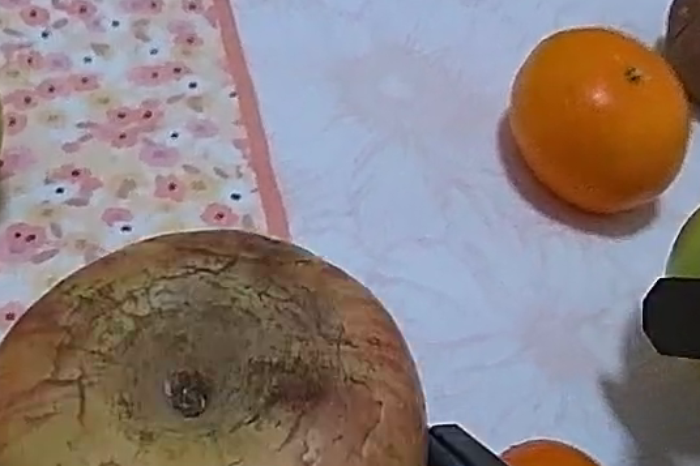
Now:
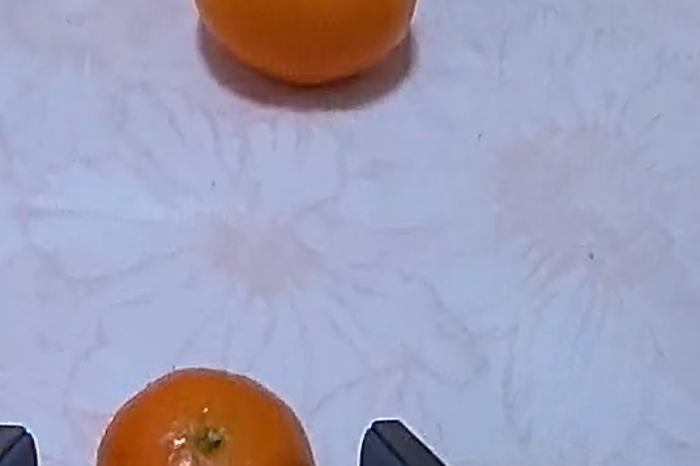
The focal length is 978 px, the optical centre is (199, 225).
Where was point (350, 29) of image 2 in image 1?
[637, 176]
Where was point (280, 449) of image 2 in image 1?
out of view
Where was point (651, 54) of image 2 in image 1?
out of view
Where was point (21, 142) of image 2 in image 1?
[365, 211]
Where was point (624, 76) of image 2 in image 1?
out of view
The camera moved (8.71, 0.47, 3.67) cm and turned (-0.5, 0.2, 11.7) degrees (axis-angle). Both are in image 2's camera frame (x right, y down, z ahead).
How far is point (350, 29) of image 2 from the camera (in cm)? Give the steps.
In image 1: (637, 176)
Lens distortion: too large to triangulate
Depth ≈ 22.9 cm
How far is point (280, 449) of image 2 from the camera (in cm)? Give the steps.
In image 1: out of view, so can't triangulate
Depth ≈ 15.3 cm
